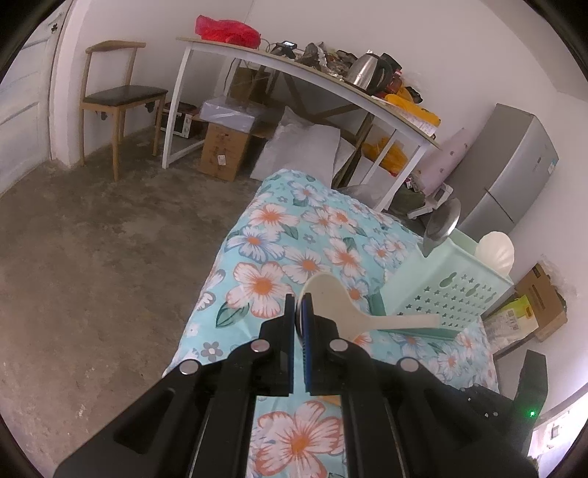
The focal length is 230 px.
| point <387, 251> vs point <160, 104> farther | point <160, 104> |
| lens-to-point <295, 417> distance (centimeters) | 13.9 |
| point <473, 167> behind point <281, 246> (depth) (centimeters) | 117.5 |
